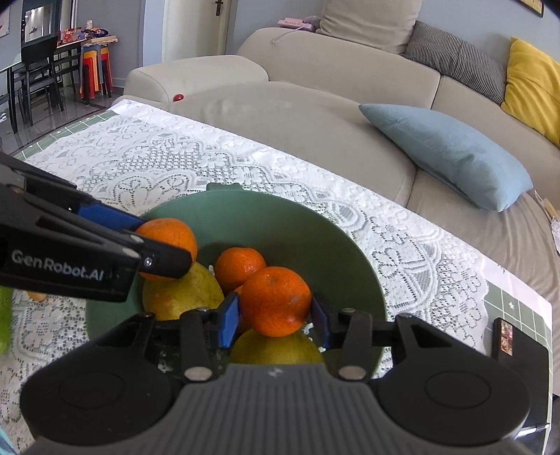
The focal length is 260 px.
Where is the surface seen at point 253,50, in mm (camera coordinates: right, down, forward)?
(-111, -940, 1089)

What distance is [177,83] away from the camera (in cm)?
75.8

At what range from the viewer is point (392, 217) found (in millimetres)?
378

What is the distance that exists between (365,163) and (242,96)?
444 millimetres

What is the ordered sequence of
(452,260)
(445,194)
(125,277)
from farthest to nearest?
1. (445,194)
2. (452,260)
3. (125,277)

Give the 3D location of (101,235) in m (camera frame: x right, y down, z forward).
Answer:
(-0.068, 0.000, 0.086)

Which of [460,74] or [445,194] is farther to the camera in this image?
[460,74]

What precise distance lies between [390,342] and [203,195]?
18.5 centimetres

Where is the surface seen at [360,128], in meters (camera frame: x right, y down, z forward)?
(0.221, -0.279, 0.621)

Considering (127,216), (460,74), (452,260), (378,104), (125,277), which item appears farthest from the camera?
(460,74)

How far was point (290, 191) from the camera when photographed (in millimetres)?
388

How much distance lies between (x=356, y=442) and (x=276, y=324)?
9.6cm

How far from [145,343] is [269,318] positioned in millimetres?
73

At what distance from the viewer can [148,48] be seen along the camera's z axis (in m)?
1.680

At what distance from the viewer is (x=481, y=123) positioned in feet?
2.454

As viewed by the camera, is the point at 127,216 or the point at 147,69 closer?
the point at 127,216

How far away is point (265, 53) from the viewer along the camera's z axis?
3.508 feet

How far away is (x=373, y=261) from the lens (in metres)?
0.306

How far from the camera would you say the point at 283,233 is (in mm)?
234

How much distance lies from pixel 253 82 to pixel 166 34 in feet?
5.713

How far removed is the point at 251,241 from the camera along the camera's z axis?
24.5 cm

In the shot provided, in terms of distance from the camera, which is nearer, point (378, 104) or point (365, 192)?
point (365, 192)

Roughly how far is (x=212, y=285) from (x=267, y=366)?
14.2 cm
